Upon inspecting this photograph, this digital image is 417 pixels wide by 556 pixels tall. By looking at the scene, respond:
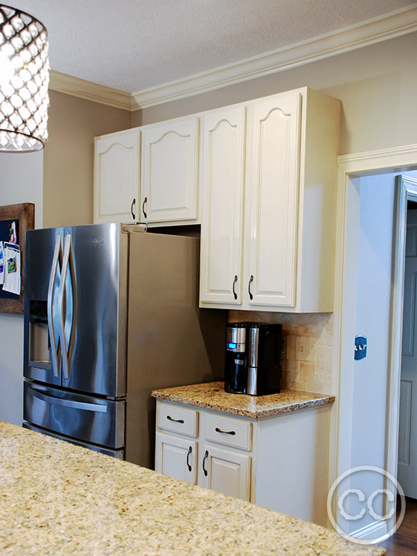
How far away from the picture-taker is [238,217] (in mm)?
2988

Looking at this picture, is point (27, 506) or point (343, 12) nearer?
point (27, 506)

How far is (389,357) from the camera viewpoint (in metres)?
3.50

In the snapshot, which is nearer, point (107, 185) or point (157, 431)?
point (157, 431)

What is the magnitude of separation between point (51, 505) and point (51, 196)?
2.68 m

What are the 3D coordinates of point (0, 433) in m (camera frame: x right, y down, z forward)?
(-0.65, 0.49, 1.86)

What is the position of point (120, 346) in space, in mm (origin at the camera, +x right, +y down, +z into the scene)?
(-427, 328, 2850)

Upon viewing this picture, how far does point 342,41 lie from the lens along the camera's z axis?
9.60ft

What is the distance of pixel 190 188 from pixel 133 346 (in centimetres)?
94

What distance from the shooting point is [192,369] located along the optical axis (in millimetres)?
3209

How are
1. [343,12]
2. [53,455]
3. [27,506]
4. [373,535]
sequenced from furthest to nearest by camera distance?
1. [373,535]
2. [343,12]
3. [53,455]
4. [27,506]

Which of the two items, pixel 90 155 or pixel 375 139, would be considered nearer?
pixel 375 139

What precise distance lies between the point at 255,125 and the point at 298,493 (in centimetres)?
178

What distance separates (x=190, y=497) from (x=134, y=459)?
172 cm

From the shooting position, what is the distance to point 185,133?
3.28 meters

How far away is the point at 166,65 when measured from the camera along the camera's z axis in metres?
3.40

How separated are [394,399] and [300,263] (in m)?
1.26

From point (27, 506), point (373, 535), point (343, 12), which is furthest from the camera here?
point (373, 535)

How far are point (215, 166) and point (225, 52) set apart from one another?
0.65m

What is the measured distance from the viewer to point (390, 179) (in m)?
3.49

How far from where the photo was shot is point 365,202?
3.29 meters

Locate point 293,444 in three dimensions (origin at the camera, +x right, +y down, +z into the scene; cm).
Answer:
(39, 77, 272)

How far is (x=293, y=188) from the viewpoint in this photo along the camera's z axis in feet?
9.11
